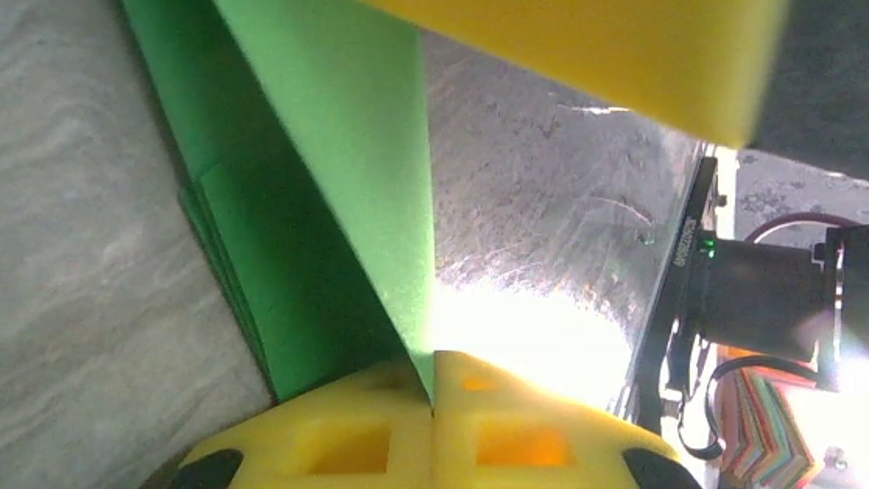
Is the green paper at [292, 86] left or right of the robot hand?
left
